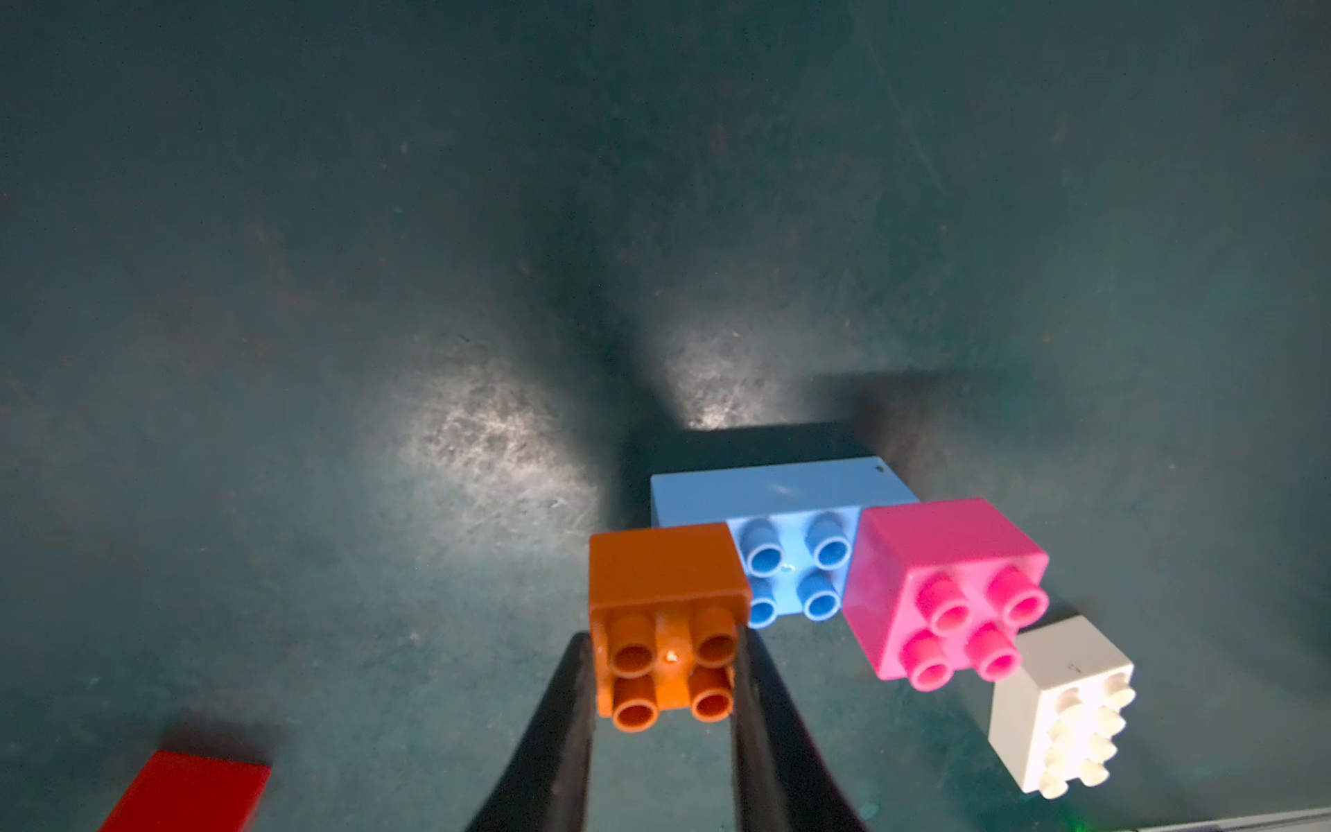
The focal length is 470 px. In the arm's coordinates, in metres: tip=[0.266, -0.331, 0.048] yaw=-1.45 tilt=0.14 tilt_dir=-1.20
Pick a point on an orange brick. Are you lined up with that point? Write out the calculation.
Orange brick: pixel (667, 591)
Where the gripper would land: (661, 670)
Offset right in the image ≈ 0.001 m
Offset up in the image ≈ 0.023 m
Image right, in the arm's axes = (cos(yaw), sin(yaw)) = (cos(-1.45), sin(-1.45)) = (0.121, -0.993)
Image up, in the arm's axes = (-sin(yaw), cos(yaw)) = (0.993, 0.121)
Move = offset right × image right + offset up × image up = 0.001 × (0.121, -0.993) + 0.023 × (0.993, 0.121) = (0.023, 0.002) m
New position = tip + move = (0.266, -0.331) + (0.023, 0.002) = (0.289, -0.329) m
Length of the move = √(0.023² + 0.002²) = 0.023 m
Lined up (within 0.02 m)? 0.023 ≥ 0.02, so no
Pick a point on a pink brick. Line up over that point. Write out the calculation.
Pink brick: pixel (945, 593)
Where the gripper would land: (661, 670)
Offset right in the image ≈ 0.055 m
Offset up in the image ≈ 0.015 m
Image right, in the arm's axes = (cos(yaw), sin(yaw)) = (cos(-1.45), sin(-1.45)) = (0.121, -0.993)
Image up, in the arm's axes = (-sin(yaw), cos(yaw)) = (0.993, 0.121)
Move = offset right × image right + offset up × image up = 0.055 × (0.121, -0.993) + 0.015 × (0.993, 0.121) = (0.022, -0.053) m
New position = tip + move = (0.266, -0.331) + (0.022, -0.053) = (0.288, -0.384) m
Length of the move = √(0.022² + (-0.053)²) = 0.057 m
Already lined up (within 0.02 m)? 0.057 ≥ 0.02, so no
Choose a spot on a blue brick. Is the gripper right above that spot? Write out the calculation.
Blue brick: pixel (787, 509)
Where the gripper would land: (661, 670)
Offset right in the image ≈ 0.032 m
Offset up in the image ≈ 0.020 m
Image right, in the arm's axes = (cos(yaw), sin(yaw)) = (cos(-1.45), sin(-1.45)) = (0.121, -0.993)
Image up, in the arm's axes = (-sin(yaw), cos(yaw)) = (0.993, 0.121)
Move = offset right × image right + offset up × image up = 0.032 × (0.121, -0.993) + 0.020 × (0.993, 0.121) = (0.024, -0.029) m
New position = tip + move = (0.266, -0.331) + (0.024, -0.029) = (0.290, -0.360) m
Length of the move = √(0.024² + (-0.029)²) = 0.038 m
Lined up (within 0.02 m)? 0.038 ≥ 0.02, so no
